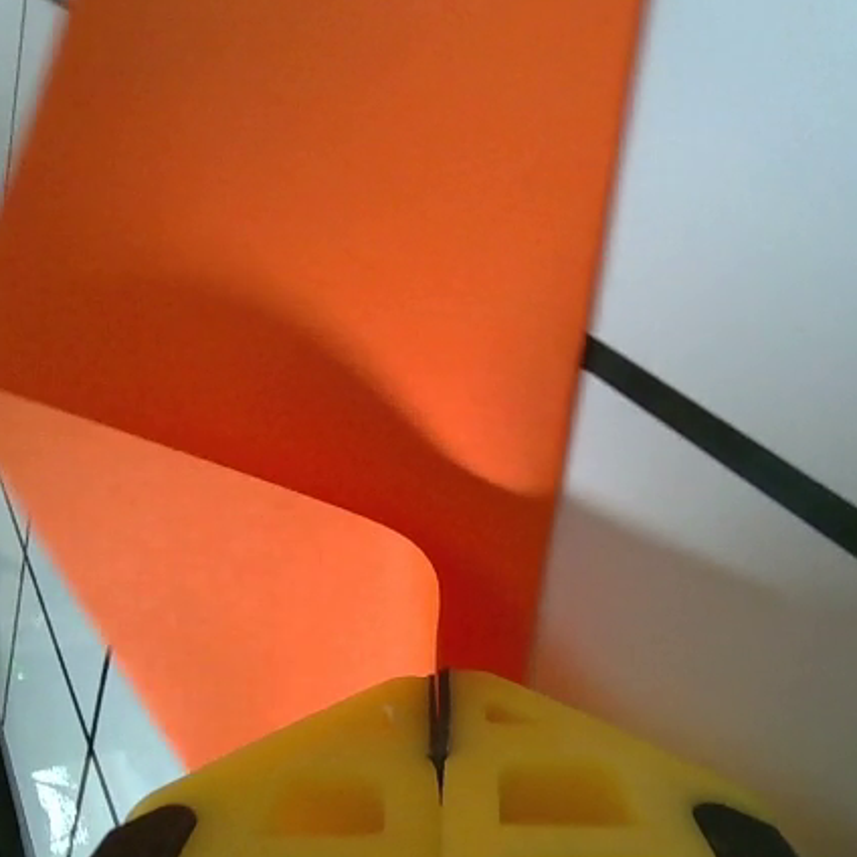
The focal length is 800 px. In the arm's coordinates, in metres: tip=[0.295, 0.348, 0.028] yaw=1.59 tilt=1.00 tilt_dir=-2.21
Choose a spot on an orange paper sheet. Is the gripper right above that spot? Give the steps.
Orange paper sheet: pixel (273, 316)
Spot straight below the gripper: (530, 699)
Offset right in the image ≈ -0.030 m
Offset up in the image ≈ 0.054 m
Image right, in the arm's axes = (cos(yaw), sin(yaw)) = (cos(1.59), sin(1.59)) = (-0.019, 1.000)
Image up, in the arm's axes = (-sin(yaw), cos(yaw)) = (-1.000, -0.019)
Move = offset right · image right + offset up · image up = -0.030 · (-0.019, 1.000) + 0.054 · (-1.000, -0.019) = (-0.053, -0.031) m
New position = tip + move = (0.295, 0.348) + (-0.053, -0.031) = (0.242, 0.317) m
Length of the move = √((-0.053)² + (-0.031)²) = 0.061 m
Lined up (within 0.02 m)? 0.061 ≥ 0.02, so no
